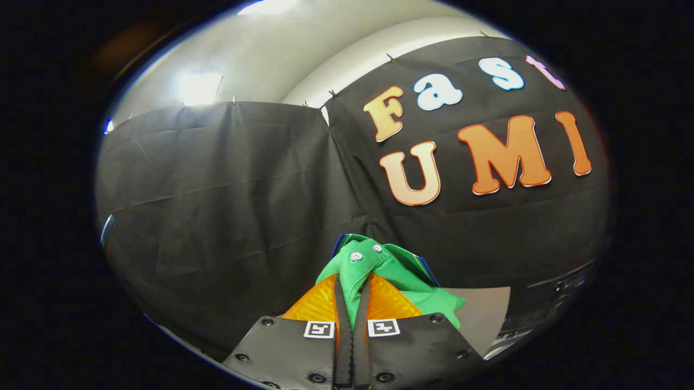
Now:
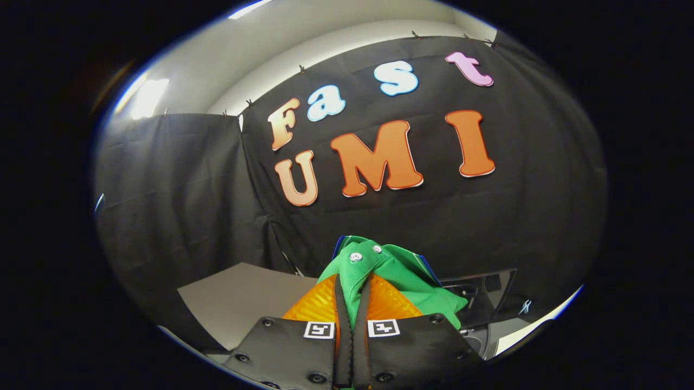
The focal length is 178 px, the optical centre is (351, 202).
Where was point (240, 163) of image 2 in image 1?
[334, 157]
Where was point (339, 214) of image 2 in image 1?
[464, 214]
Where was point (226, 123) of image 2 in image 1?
[310, 114]
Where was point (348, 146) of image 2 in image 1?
[478, 138]
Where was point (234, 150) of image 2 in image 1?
[324, 143]
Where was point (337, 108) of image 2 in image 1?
[454, 97]
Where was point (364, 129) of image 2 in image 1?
[490, 121]
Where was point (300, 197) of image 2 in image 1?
[414, 195]
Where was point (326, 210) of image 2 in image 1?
[448, 210]
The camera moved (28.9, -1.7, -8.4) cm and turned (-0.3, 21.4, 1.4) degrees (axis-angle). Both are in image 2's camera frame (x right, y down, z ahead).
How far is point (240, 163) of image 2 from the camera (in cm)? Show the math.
Match in image 1: (334, 157)
Lens distortion: too large to triangulate
Estimated depth ≈ 109.9 cm
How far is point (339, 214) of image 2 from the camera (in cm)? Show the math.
Match in image 1: (464, 214)
Lens distortion: too large to triangulate
Estimated depth ≈ 90.9 cm
